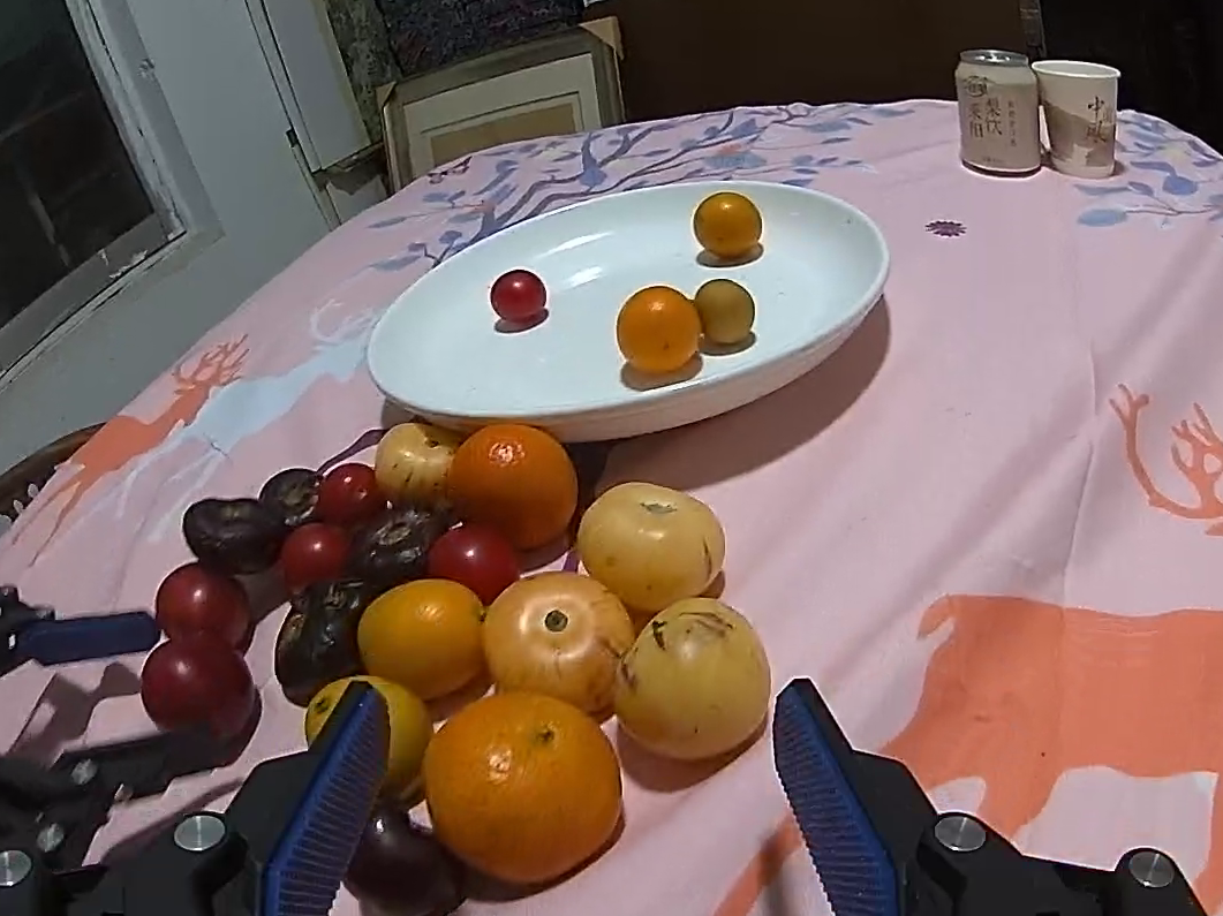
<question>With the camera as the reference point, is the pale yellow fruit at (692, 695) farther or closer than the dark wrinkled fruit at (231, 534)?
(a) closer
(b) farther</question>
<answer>a</answer>
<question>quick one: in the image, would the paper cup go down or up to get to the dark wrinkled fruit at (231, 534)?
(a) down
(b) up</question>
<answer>a</answer>
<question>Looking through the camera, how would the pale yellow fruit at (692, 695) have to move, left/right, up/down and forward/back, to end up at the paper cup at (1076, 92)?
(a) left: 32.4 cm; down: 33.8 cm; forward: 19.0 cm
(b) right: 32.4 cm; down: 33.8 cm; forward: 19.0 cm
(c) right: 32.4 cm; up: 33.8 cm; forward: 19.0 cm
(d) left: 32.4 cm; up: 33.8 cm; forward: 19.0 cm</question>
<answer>c</answer>
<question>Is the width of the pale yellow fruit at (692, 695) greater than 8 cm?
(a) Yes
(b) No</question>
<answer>b</answer>
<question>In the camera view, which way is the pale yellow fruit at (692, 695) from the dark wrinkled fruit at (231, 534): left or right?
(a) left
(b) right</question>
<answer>b</answer>
